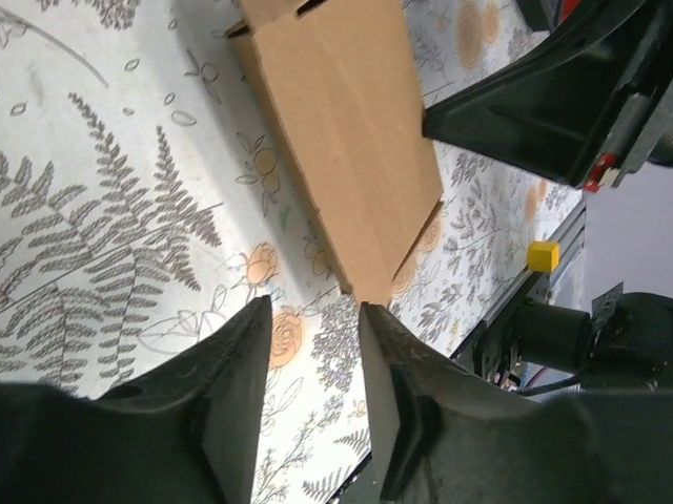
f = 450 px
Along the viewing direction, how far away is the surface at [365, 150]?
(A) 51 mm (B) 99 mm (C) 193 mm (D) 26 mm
(C)
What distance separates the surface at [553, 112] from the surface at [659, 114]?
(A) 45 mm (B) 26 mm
(A)
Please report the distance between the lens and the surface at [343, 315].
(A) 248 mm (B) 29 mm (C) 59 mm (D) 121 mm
(A)
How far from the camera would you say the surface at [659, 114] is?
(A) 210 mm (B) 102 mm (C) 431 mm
(A)
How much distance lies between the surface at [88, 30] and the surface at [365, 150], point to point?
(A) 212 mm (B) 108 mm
(B)
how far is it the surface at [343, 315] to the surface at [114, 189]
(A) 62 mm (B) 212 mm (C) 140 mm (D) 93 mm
(C)
